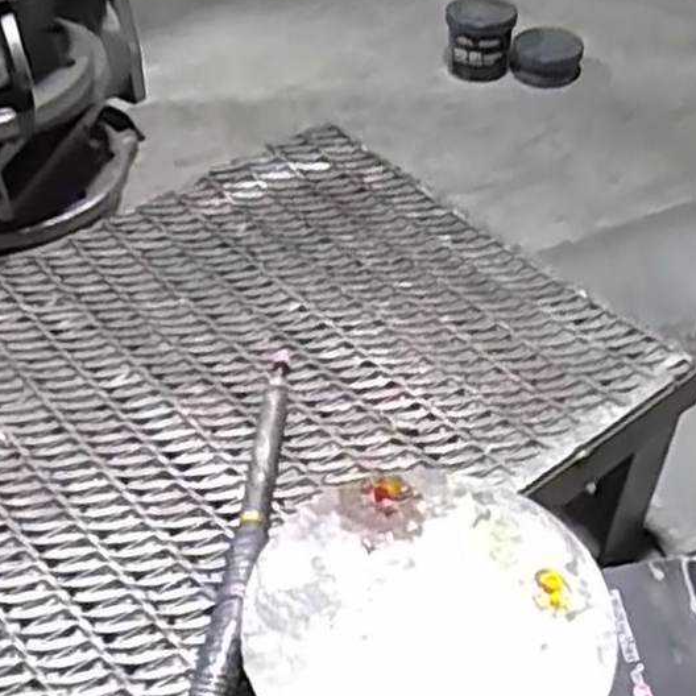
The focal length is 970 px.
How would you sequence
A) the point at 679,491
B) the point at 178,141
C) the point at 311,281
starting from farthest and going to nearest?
1. the point at 178,141
2. the point at 679,491
3. the point at 311,281

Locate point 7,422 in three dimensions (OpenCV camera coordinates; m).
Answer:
(-0.207, 0.046, 0.596)

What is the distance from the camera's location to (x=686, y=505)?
76.1cm

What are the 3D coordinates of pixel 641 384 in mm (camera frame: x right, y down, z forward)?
(182, 22, 598)

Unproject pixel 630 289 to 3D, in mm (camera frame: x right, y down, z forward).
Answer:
(275, -57, 946)

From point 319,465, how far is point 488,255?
8.71 inches

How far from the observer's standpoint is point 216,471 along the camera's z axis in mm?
563

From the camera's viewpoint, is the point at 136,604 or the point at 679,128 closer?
the point at 136,604

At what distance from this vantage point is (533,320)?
2.129 ft

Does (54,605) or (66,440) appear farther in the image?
(66,440)

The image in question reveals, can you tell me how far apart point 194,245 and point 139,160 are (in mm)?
496

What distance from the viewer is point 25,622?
19.42 inches

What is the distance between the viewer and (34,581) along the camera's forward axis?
510mm

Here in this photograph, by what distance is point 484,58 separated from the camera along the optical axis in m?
1.240

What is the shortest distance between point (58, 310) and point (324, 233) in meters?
0.196

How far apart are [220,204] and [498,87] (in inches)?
23.86

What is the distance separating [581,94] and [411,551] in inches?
35.47

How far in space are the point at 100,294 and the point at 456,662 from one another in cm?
37.9

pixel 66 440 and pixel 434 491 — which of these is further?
pixel 66 440

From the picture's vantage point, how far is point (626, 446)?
602 mm

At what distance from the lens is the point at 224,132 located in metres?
1.166

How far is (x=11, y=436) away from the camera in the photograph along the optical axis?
58.6 cm

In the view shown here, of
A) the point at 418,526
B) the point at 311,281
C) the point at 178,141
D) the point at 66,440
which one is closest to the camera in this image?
the point at 418,526
